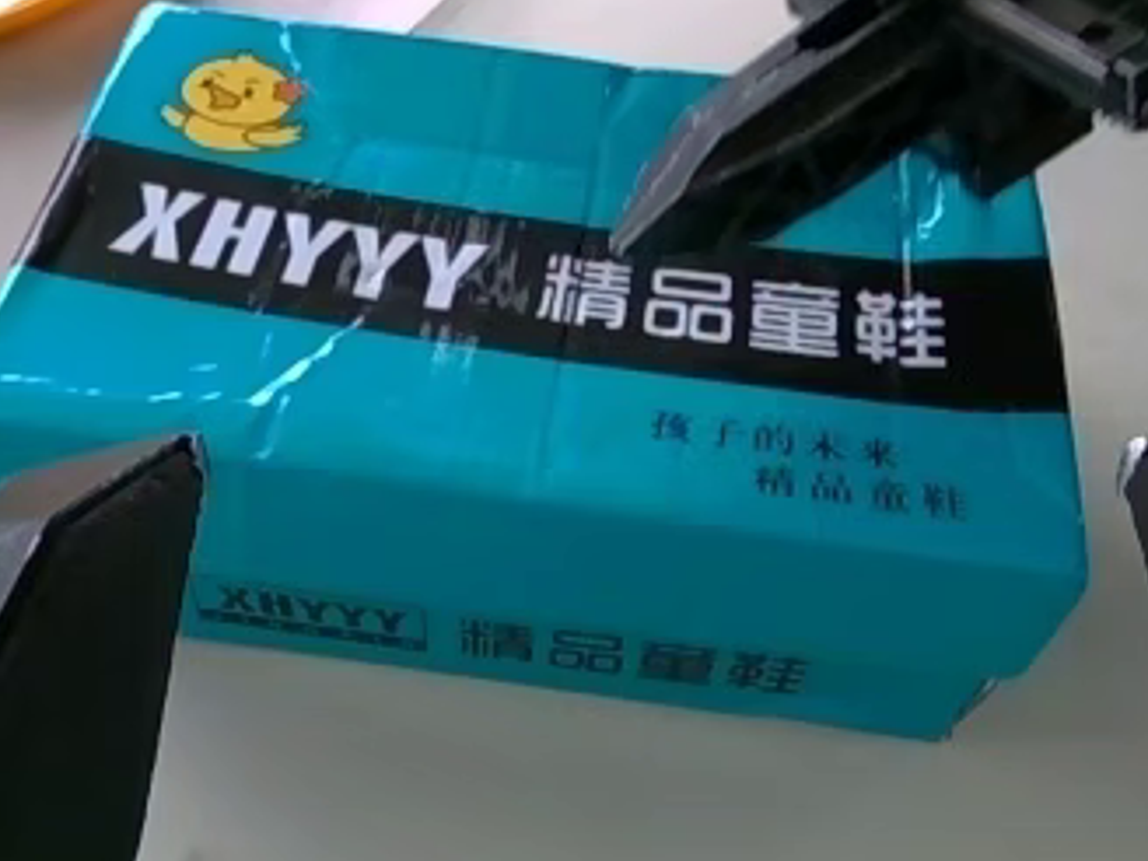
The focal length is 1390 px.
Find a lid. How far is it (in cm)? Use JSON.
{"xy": [484, 449], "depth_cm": 27.3}
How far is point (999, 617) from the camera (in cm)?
27.8
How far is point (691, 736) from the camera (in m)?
0.337
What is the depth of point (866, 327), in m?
0.293
